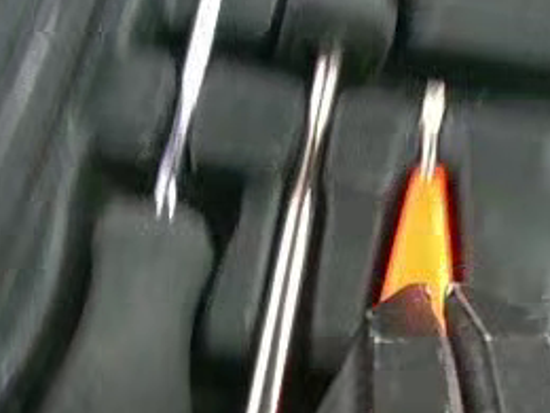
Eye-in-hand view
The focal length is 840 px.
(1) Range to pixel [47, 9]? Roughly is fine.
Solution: About 149 millimetres
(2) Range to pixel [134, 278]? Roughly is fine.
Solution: About 124 millimetres
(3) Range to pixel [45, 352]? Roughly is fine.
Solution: About 121 millimetres
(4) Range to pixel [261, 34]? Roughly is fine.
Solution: About 169 millimetres
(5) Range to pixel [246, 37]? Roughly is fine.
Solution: About 169 millimetres
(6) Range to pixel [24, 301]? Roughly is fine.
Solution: About 122 millimetres
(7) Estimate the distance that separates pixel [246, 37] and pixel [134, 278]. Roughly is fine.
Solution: About 64 millimetres
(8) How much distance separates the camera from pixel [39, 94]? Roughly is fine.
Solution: About 139 millimetres
